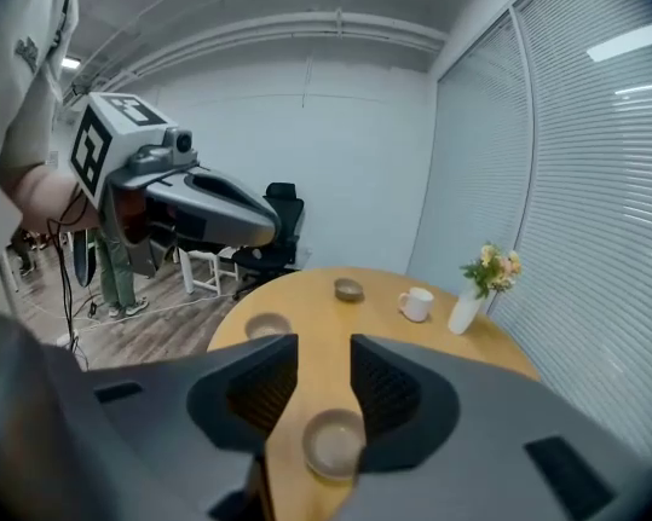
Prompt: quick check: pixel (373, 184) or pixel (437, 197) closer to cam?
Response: Pixel (437, 197).

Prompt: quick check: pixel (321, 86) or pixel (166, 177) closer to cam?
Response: Pixel (166, 177).

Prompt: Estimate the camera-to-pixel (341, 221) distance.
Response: Approximately 2.00 metres.

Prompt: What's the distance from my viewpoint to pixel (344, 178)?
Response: Approximately 1.83 metres.

